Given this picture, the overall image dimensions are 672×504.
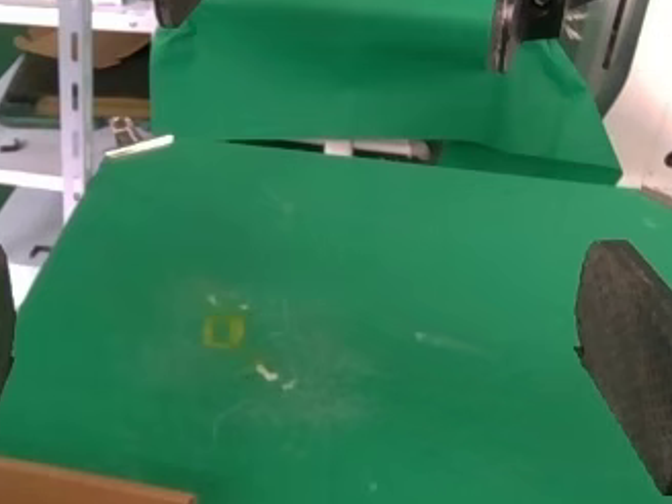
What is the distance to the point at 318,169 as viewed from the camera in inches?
35.10

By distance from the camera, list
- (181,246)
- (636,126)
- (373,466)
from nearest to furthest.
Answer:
1. (373,466)
2. (181,246)
3. (636,126)

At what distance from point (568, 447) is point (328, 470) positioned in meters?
0.17

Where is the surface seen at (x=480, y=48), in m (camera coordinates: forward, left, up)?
(1.348, -0.210, 0.304)

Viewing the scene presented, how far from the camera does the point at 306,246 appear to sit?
78.2cm

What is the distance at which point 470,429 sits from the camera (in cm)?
63.7

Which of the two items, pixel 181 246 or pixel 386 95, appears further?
pixel 386 95

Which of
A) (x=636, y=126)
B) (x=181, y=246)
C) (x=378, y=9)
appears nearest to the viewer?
(x=181, y=246)

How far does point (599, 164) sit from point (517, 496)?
0.89 metres

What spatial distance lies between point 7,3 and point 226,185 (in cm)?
84.7

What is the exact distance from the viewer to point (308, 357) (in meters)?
0.67

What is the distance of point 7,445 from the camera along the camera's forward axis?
57.3 centimetres

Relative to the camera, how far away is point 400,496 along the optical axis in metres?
0.58

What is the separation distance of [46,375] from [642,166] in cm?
165.0

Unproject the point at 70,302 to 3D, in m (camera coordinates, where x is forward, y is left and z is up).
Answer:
(0.692, 0.212, -0.040)

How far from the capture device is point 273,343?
68.2 centimetres

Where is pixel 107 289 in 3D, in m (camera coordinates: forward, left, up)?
(0.709, 0.186, -0.031)

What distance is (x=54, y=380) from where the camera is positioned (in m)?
0.62

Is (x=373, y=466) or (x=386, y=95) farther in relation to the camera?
(x=386, y=95)

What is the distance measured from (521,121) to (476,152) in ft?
0.28

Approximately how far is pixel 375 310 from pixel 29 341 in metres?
0.27

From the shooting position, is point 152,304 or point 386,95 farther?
point 386,95

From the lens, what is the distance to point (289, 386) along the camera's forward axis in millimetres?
648
